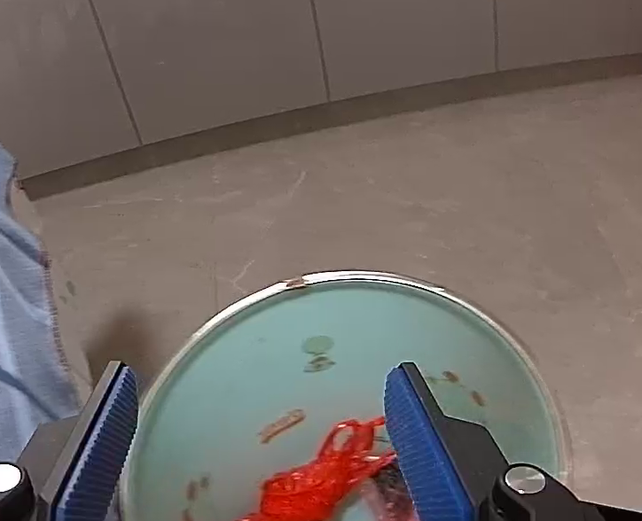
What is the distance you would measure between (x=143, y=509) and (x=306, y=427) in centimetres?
18.1

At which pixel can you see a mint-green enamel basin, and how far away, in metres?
(222, 392), 0.323 metres

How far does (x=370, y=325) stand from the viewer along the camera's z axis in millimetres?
332

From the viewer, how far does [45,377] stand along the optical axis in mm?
251

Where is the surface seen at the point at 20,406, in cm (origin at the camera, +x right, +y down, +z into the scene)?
(-12.5, 6.3, 20.1)

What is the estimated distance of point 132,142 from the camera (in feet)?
3.773

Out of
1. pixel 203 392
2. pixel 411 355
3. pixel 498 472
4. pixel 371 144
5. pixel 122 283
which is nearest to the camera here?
pixel 498 472

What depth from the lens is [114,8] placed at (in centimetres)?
94.3

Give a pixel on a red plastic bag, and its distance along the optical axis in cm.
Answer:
[315, 485], 39.2 cm

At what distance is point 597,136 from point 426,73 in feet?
1.363

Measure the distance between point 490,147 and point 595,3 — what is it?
48.9 cm

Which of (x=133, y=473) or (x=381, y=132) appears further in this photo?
(x=381, y=132)

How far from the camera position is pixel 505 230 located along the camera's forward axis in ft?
3.049

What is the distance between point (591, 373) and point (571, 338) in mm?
68

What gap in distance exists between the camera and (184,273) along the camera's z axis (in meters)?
0.968

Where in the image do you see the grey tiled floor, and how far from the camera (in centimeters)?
(567, 223), 91.9 centimeters

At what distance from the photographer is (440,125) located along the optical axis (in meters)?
1.197

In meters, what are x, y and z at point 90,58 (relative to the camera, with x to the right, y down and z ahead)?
(-0.467, -0.417, 0.997)

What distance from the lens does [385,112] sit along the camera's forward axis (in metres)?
1.232

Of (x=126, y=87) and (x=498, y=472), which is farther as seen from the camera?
(x=126, y=87)
